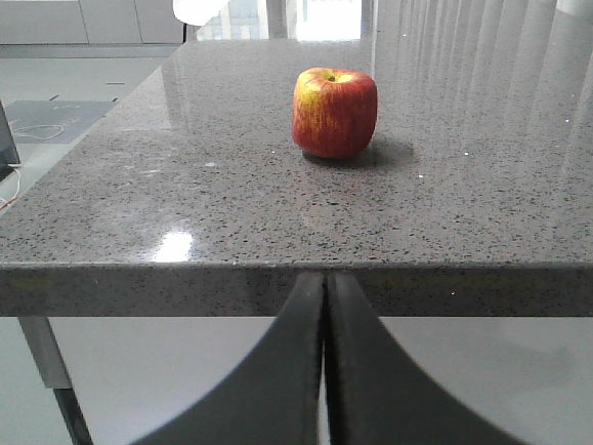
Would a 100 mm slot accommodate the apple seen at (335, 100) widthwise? yes
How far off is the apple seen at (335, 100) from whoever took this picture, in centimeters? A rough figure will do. That's 37 cm.
